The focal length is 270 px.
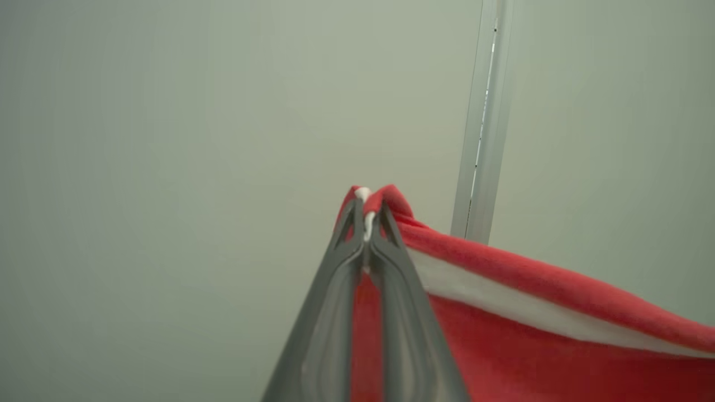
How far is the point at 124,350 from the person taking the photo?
40.2cm

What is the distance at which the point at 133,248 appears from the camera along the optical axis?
1.305 ft

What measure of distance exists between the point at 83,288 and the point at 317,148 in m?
0.410

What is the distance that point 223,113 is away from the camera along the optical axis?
0.403 meters

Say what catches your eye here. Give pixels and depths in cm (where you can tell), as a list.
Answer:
- metal rail (482, 123): 46.5 cm
- garment (531, 329)

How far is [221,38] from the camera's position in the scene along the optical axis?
1.281 ft

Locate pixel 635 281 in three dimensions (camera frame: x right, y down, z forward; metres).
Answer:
(0.581, 0.184, 0.538)

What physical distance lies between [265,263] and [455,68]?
442mm

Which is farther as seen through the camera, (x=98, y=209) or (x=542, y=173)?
(x=542, y=173)

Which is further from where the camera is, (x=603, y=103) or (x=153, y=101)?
(x=603, y=103)

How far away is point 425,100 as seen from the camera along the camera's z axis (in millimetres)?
446

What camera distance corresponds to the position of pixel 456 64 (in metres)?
0.447

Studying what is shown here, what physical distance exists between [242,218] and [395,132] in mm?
276

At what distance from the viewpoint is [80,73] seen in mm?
368

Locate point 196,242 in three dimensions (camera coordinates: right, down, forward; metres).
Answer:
(-0.243, 0.076, 0.411)

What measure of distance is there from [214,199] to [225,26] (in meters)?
0.254

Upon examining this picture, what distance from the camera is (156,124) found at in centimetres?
39.1

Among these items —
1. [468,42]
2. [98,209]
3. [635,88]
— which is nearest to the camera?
[98,209]
